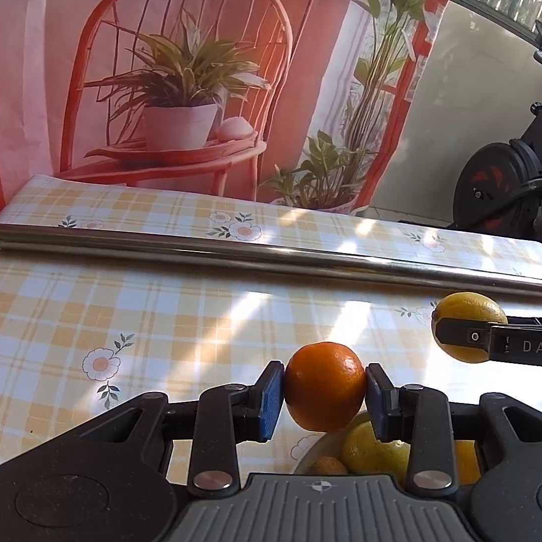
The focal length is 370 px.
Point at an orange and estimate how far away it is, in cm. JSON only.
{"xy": [324, 383], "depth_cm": 13.4}
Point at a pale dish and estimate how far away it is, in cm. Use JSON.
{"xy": [331, 447], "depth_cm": 22.9}
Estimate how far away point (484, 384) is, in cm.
34.2
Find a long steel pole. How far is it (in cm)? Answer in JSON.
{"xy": [229, 256], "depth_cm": 35.6}
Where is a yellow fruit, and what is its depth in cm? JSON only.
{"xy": [368, 448], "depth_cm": 21.9}
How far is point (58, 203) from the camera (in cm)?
37.4
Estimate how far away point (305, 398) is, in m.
0.134
